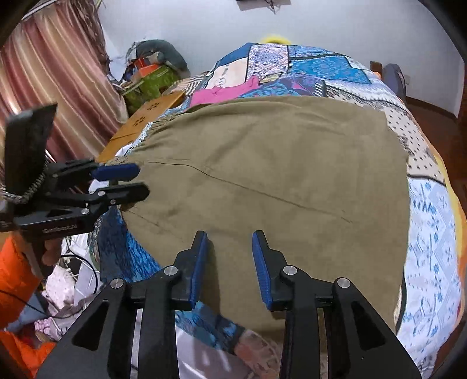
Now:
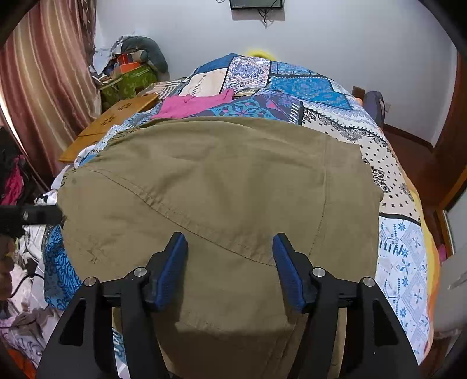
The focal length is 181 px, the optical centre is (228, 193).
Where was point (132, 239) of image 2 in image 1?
[196, 201]
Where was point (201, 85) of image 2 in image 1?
[225, 76]
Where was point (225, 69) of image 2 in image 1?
[246, 58]
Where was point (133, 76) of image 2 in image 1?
[154, 77]
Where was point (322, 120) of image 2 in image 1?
[345, 95]
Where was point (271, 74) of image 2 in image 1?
[290, 58]
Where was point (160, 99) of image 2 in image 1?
[187, 95]
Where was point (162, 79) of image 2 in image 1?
[184, 76]
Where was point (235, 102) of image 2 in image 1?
[263, 87]
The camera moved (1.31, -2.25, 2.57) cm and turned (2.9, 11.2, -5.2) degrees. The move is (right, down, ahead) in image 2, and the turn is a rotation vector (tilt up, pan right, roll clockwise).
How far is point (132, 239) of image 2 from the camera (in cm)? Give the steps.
Match in image 1: (196, 201)
Lens distortion: too large to triangulate
Depth: about 11.2 cm
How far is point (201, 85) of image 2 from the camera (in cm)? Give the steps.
Match in image 1: (225, 76)
Lens distortion: too large to triangulate
Depth: about 60.6 cm
